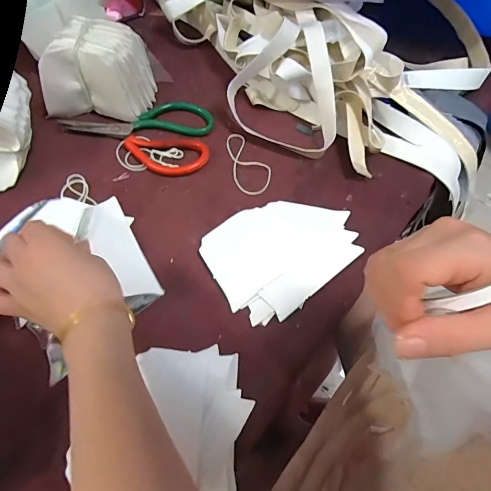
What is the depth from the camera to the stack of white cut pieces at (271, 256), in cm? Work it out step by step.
Opposite edges: (218, 286), (350, 212)
Actual size parallel to the image plane: about 16.4 cm
Size in pixels = sqrt((350 - 218)^2 + (286 - 212)^2) = 151 px
Focal length: about 370 px
Distance = focal length * actual size / size in pixels = 370 * 16.4 / 151 = 40.2 cm
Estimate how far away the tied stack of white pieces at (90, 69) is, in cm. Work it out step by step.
Opposite edges: (38, 74), (153, 74)
Actual size parallel to the image plane: about 14.0 cm
Size in pixels = 153 - 38 = 115 px
Distance = focal length * actual size / size in pixels = 370 * 14.0 / 115 = 45.0 cm
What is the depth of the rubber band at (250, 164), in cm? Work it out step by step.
Opposite edges: (226, 139), (267, 187)
Actual size parallel to the image plane: about 7.9 cm
Size in pixels = sqrt((267 - 226)^2 + (187 - 139)^2) = 63 px
Distance = focal length * actual size / size in pixels = 370 * 7.9 / 63 = 46.4 cm
